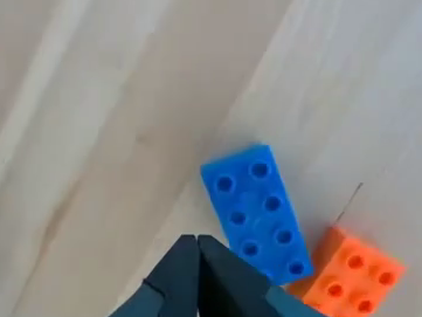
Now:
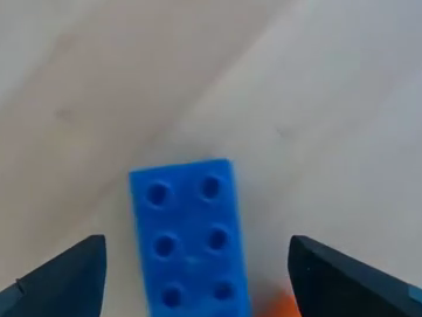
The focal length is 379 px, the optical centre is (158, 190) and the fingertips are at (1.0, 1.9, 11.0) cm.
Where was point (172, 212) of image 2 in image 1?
[237, 193]
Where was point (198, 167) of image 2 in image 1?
[247, 156]
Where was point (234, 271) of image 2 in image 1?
[289, 222]
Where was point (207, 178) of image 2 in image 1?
[256, 163]
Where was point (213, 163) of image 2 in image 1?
[257, 150]
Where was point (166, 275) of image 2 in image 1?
[243, 235]
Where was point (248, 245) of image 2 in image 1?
[294, 197]
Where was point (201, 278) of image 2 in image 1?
[267, 232]
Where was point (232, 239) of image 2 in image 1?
[282, 201]
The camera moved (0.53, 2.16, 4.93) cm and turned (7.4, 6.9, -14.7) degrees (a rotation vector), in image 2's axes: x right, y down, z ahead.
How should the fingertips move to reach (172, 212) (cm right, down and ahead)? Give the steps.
Match in image 1: (237, 193)
Lens distortion: small
Corrected for the turn = (237, 193) rotated by (-7.4, -6.9, 14.7) degrees = (182, 255)
Shift in y = 255 − 212 = 43 px
Pixels from centre = 255 − 190 = 65 px
Depth = (focal length × move down − pixels from centre × move ahead) ÷ shift = (379 × 2.16 − 65 × 4.93) ÷ 43 = (818.64 − 320.45) ÷ 43 = 498.19 ÷ 43 = 11.6 cm
Right of the camera = (x − centre x) × depth ÷ focal length = (172 − 158) × 11.6 ÷ 379 = 0.4 cm
Down from the camera = (y − centre y) × depth ÷ focal length = (212 − 190) × 11.6 ÷ 379 = 0.7 cm
From the fingertips = (right, down, depth) − fingertips = (0.4, 0.7, 11.6) − (1.0, 1.9, 11.0) = (-0.6, -1.2, 0.6) cm
Between the fingers? maybe
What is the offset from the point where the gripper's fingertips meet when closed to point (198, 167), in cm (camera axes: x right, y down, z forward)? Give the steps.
Match in image 1: (247, 156)
Lens distortion: small
Corrected for the turn = (247, 156) rotated by (-7.4, -6.9, 14.7) degrees = (200, 222)
Shift in y = 222 − 167 = 55 px
Pixels from centre = 222 − 190 = 32 px
Depth = (focal length × move down − pixels from centre × move ahead) ÷ shift = (379 × 2.16 − 32 × 4.93) ÷ 55 = (818.64 − 157.76) ÷ 55 = 660.88 ÷ 55 = 12.0 cm
Right of the camera = (x − centre x) × depth ÷ focal length = (198 − 158) × 12.0 ÷ 379 = 1.3 cm
Down from the camera = (y − centre y) × depth ÷ focal length = (167 − 190) × 12.0 ÷ 379 = -0.7 cm
From the fingertips = (right, down, depth) − fingertips = (1.3, -0.7, 12.0) − (1.0, 1.9, 11.0) = (0.3, -2.6, 1.0) cm
Between the fingers? no
